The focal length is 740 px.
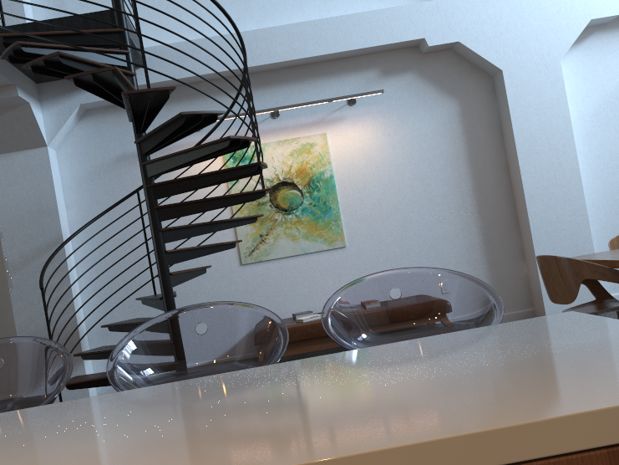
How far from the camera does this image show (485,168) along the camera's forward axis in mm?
7822

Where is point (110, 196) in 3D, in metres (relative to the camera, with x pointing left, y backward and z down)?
(2.04, -7.54, -0.36)

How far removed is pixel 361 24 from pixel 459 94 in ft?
4.17

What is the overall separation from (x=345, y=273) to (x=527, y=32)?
3.04 meters

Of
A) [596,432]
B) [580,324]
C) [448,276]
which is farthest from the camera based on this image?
[448,276]

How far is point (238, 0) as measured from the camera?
7.69m

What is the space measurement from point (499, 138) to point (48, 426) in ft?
22.8

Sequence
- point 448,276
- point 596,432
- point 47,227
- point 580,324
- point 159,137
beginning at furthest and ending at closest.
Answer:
point 47,227, point 159,137, point 448,276, point 580,324, point 596,432

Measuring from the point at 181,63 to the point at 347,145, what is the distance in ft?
6.18

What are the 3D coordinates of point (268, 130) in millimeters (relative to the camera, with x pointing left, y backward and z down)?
(426, -7675, -1051)

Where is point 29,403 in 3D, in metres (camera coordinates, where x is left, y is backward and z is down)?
(0.86, -2.24, 0.52)

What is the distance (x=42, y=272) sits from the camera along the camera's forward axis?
19.6 ft

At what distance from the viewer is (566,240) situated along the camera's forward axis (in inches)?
297

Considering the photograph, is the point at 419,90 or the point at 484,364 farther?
the point at 419,90

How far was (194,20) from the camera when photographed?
7.66 metres

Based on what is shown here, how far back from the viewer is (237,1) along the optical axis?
25.2ft

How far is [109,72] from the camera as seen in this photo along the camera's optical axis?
17.0 ft

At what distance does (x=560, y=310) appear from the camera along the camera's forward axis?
7.52 meters

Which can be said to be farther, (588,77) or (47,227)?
(588,77)

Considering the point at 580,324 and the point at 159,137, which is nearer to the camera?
the point at 580,324

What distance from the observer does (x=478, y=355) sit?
1528mm

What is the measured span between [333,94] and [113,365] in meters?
5.97

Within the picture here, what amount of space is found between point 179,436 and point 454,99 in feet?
23.1
